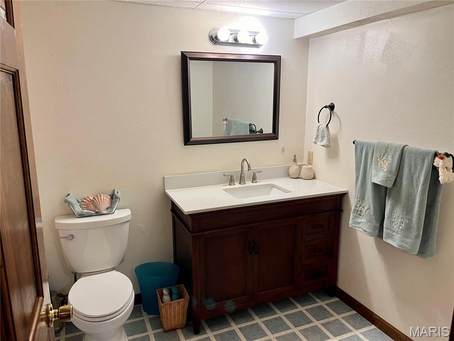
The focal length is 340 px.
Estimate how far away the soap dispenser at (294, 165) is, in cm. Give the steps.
Endpoints: (294, 154), (294, 178)
True span ≈ 21.2 cm
Apparent span = 178 − 154 = 24 px
Depth = focal length × true span / apparent span = 340 × 21.2 / 24 = 300.3 cm
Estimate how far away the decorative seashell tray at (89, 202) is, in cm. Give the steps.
Endpoints: (64, 201), (120, 197)
True span ≈ 38.6 cm
Apparent span = √((120 − 64)² + (201 − 197)²) = 56 px
Depth = focal length × true span / apparent span = 340 × 38.6 / 56 = 234.4 cm
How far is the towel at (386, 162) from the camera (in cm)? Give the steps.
Endpoints: (391, 143), (379, 185)
True span ≈ 26.7 cm
Apparent span = √((391 − 379)² + (185 − 143)²) = 44 px
Depth = focal length × true span / apparent span = 340 × 26.7 / 44 = 206.3 cm
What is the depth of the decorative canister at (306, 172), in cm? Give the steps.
Endpoints: (307, 163), (307, 179)
True span ≈ 14.1 cm
Apparent span = 179 − 163 = 16 px
Depth = focal length × true span / apparent span = 340 × 14.1 / 16 = 299.6 cm
